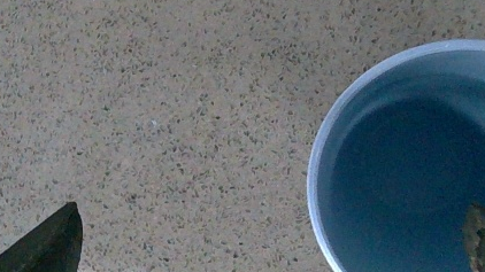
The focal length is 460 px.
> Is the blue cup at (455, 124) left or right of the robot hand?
right
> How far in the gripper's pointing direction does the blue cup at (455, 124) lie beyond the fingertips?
97 mm
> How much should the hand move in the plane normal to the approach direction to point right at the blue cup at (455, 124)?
94 mm right, 32 mm down
